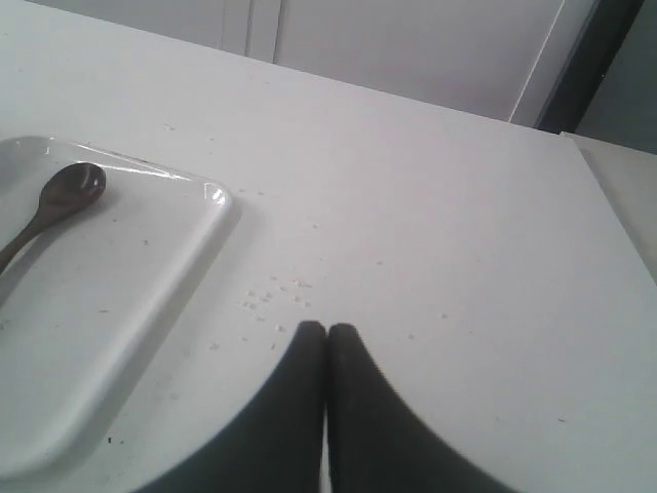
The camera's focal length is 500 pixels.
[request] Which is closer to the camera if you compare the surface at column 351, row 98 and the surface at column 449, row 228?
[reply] The surface at column 449, row 228.
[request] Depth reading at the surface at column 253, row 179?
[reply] 459 mm.
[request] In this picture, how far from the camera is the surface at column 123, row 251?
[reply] 365 mm.
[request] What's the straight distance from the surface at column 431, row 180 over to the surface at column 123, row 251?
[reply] 297 mm.
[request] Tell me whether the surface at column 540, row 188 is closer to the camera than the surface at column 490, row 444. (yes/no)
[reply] No.
